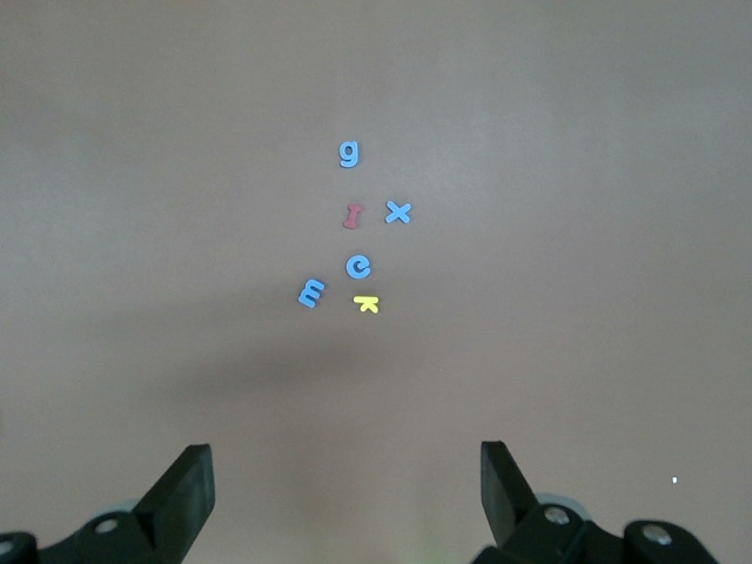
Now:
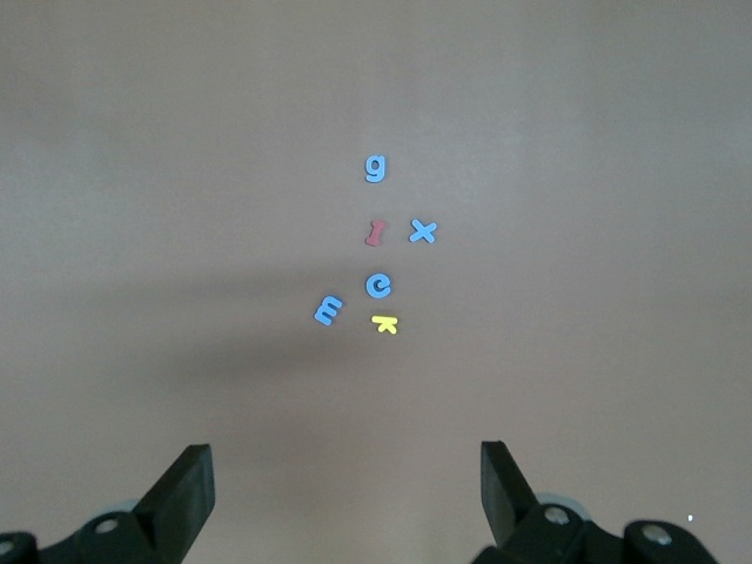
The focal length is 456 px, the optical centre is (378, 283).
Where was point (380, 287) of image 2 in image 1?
[359, 268]
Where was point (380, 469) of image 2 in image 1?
[370, 445]
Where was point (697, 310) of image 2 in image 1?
[670, 276]
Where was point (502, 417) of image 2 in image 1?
[485, 390]
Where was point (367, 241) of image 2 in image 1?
[345, 224]
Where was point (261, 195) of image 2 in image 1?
[241, 185]
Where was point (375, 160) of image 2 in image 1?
[348, 146]
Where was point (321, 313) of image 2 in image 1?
[304, 296]
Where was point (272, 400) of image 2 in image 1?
[262, 382]
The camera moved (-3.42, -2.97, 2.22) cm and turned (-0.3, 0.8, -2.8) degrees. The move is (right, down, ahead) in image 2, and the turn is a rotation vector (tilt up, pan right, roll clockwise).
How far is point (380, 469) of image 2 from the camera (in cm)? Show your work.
Match in image 1: (370, 445)
Lens distortion: small
Without the rotation = (370, 445) rotated by (0.3, -0.8, 2.8) degrees = (356, 442)
Parallax in y = 442 - 469 = -27 px
Pixels from centre = 442 - 283 = 159 px
Depth = (focal length * move down - pixels from centre * move ahead) / parallax = (456 * (-2.97) - 159 * 2.22) / (-27) = (-1354.32 - 352.98) / (-27) = -1707.3 / (-27) = 63.2 cm
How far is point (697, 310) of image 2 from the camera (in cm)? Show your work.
Match in image 1: (670, 276)
Lens distortion: small
Without the rotation = (670, 276) rotated by (0.3, -0.8, 2.8) degrees = (661, 288)
Parallax in x = 661 - 697 = -36 px
Pixels from centre = 661 - 378 = 283 px
Depth = (focal length * move right - pixels from centre * move ahead) / parallax = (456 * (-3.42) - 283 * 2.22) / (-36) = (-1559.52 - 628.26) / (-36) = -2187.78 / (-36) = 60.8 cm
